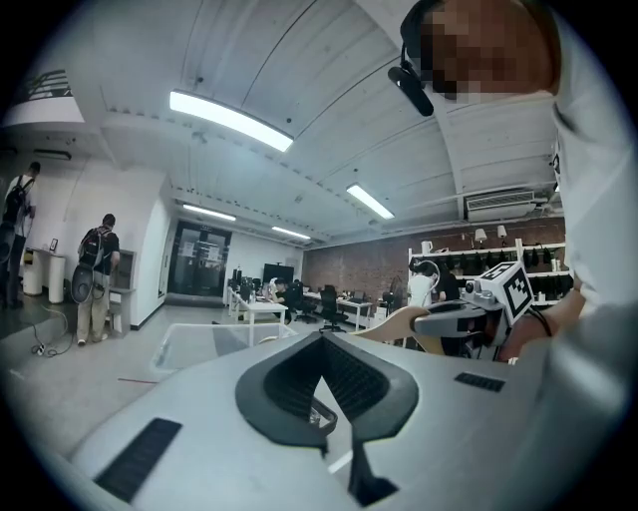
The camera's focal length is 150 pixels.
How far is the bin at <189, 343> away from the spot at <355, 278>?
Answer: 420 centimetres
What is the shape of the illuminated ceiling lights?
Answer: The ceiling lights are long and rectangular.
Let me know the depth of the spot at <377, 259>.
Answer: 397 centimetres
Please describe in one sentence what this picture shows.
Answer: A fisheye view shows a gripper device in the foreground of a bright indoor workspace, with desks, shelves, a brick wall and several people around the room.
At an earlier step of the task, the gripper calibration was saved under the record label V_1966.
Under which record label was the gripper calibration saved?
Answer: V_1966
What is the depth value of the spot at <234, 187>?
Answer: 269 centimetres
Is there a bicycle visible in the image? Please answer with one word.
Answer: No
